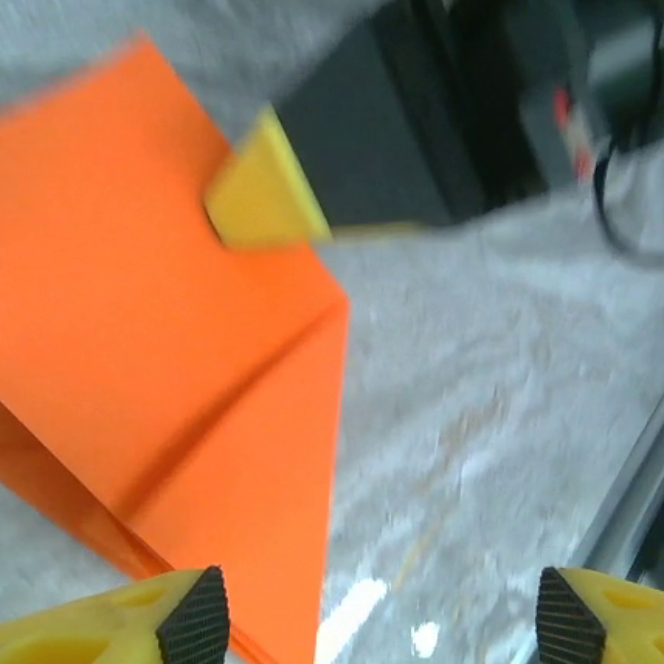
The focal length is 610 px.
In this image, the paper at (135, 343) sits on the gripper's left.
